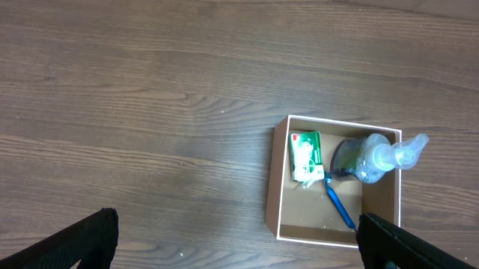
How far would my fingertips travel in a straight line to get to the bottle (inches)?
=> 13
